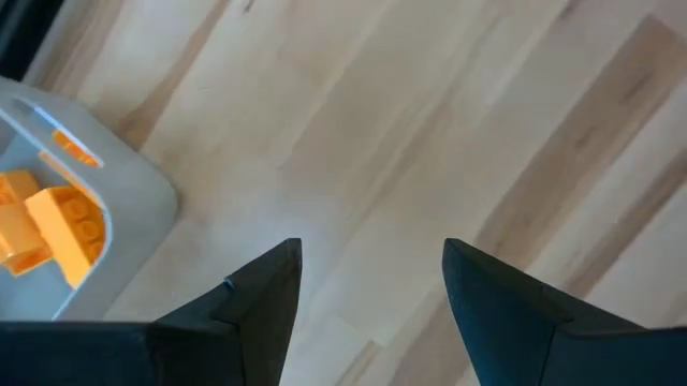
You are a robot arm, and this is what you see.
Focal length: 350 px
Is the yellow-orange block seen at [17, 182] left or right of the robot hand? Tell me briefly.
Confirmed: left.
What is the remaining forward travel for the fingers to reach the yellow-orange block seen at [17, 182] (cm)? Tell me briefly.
Roughly 12.3 cm.
